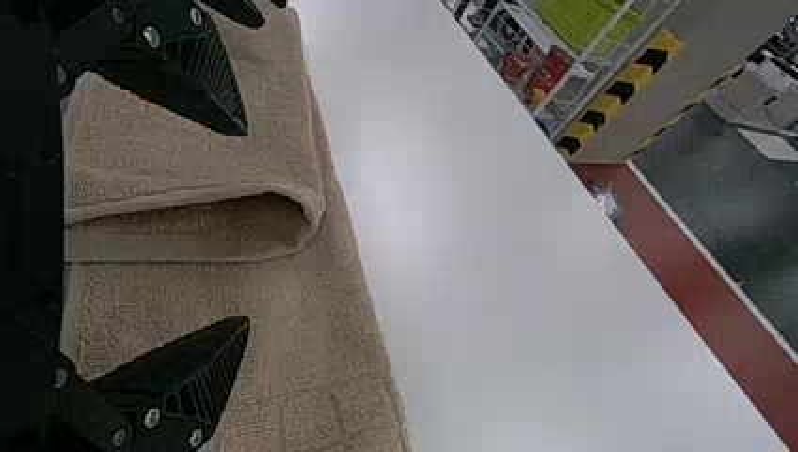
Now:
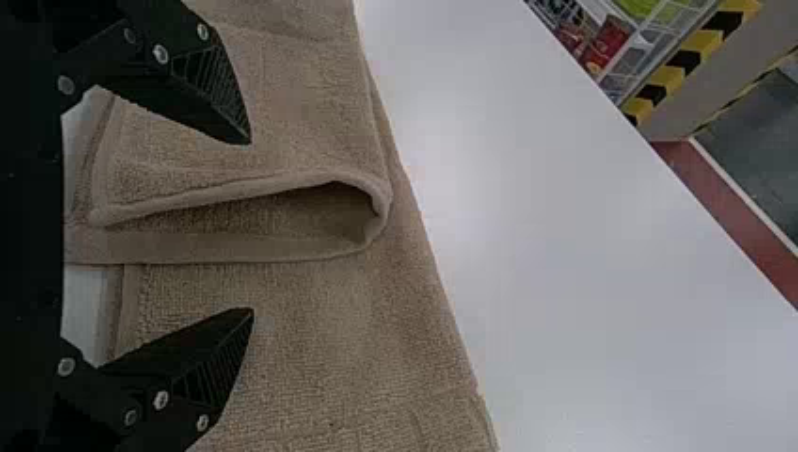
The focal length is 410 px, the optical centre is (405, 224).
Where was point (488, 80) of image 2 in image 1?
[427, 103]
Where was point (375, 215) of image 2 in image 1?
[306, 223]
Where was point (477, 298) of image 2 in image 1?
[402, 297]
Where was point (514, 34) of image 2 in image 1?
[455, 63]
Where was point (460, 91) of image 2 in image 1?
[400, 113]
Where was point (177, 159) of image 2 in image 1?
[129, 167]
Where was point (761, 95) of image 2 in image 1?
[687, 124]
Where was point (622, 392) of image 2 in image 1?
[525, 379]
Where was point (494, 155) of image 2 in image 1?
[427, 172]
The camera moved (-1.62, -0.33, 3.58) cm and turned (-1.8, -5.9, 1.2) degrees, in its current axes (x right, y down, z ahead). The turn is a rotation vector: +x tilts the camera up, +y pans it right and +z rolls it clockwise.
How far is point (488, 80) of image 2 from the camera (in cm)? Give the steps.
Match in image 1: (427, 103)
Lens distortion: small
Corrected for the turn = (427, 103) rotated by (1.8, 5.9, -1.2) degrees = (467, 87)
Shift in x = 467 - 488 = -21 px
Pixels from centre = 467 - 405 = 62 px
Depth = (focal length * move right - pixels from centre * move ahead) / shift = (410 * (-1.62) - 62 * 3.58) / (-21) = (-664.2 - 221.96) / (-21) = -886.16 / (-21) = 42.2 cm
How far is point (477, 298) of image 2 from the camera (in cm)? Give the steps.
Match in image 1: (402, 297)
Lens distortion: small
Corrected for the turn = (402, 297) rotated by (1.8, 5.9, -1.2) degrees = (446, 284)
Shift in x = 446 - 477 = -31 px
Pixels from centre = 446 - 405 = 41 px
Depth = (focal length * move right - pixels from centre * move ahead) / shift = (410 * (-1.62) - 41 * 3.58) / (-31) = (-664.2 - 146.78) / (-31) = -810.98 / (-31) = 26.2 cm
